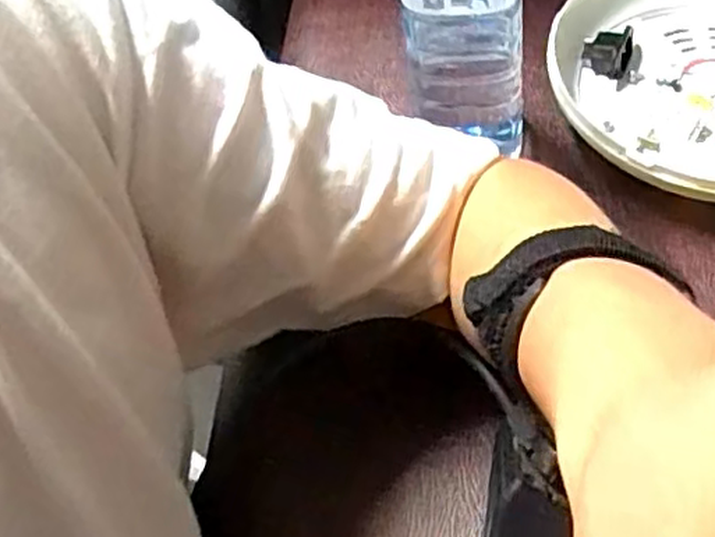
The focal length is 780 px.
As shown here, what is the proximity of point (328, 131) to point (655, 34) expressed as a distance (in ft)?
1.002

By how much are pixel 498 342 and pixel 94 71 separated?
141 millimetres

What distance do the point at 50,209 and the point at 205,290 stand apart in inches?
3.02

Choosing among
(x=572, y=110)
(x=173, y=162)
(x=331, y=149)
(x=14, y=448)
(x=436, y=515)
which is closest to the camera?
(x=14, y=448)

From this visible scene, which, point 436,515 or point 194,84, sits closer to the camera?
point 194,84

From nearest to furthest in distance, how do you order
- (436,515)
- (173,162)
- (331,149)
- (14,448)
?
(14,448) < (173,162) < (331,149) < (436,515)

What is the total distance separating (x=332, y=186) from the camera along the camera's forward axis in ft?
0.929

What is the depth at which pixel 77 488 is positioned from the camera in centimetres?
24.4

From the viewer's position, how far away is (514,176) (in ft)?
1.041

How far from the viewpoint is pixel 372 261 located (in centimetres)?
30.1

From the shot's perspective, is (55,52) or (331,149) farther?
(331,149)

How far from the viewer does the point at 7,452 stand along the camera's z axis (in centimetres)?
22.5

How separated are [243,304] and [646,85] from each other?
29.5 cm

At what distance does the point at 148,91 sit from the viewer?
248mm

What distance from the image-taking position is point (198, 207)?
0.873ft

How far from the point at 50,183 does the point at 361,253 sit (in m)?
0.110

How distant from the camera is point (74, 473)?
243mm

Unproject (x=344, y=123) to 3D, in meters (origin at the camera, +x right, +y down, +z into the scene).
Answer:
(-0.004, -0.055, 0.296)

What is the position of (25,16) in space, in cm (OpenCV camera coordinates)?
(-9.0, -7.0, 22.2)

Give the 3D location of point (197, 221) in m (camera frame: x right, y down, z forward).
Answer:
(-0.052, -0.016, 0.268)

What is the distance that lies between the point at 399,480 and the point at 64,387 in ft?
0.566

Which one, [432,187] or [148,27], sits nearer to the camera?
[148,27]

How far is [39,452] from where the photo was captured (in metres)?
0.233
